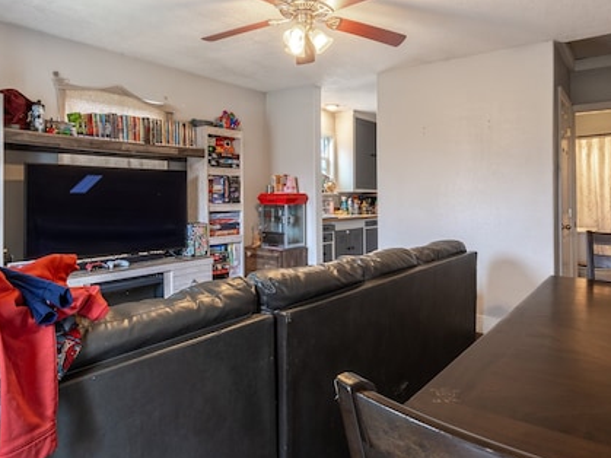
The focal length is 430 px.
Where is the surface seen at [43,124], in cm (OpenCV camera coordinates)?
(-193, -79, 336)

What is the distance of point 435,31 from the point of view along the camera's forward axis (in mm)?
3063

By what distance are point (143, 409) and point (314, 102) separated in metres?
4.14

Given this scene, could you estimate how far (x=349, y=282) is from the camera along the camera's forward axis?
5.96 feet

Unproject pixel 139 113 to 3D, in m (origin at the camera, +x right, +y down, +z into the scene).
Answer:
(-1.53, -1.10, 4.12)

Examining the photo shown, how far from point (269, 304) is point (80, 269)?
8.63 feet

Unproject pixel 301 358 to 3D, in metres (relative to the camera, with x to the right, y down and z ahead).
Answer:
(-0.01, 0.45, 1.58)

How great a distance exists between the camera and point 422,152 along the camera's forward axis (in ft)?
13.1

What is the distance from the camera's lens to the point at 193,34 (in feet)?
10.9

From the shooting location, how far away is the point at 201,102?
458cm

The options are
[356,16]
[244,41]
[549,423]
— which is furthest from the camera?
[244,41]

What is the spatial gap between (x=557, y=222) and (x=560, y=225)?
11cm

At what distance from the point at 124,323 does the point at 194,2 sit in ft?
7.56

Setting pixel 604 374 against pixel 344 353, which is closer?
pixel 604 374

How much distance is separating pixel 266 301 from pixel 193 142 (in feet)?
10.1

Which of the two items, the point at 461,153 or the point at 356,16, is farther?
the point at 461,153

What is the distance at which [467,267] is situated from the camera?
107 inches

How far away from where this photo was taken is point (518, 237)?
3449 mm

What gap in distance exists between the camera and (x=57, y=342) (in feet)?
3.47

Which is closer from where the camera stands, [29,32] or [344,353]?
[344,353]

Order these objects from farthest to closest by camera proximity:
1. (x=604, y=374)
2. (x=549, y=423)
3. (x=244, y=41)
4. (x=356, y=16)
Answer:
(x=244, y=41)
(x=356, y=16)
(x=604, y=374)
(x=549, y=423)

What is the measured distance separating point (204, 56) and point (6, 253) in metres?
2.17

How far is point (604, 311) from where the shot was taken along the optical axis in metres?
1.40
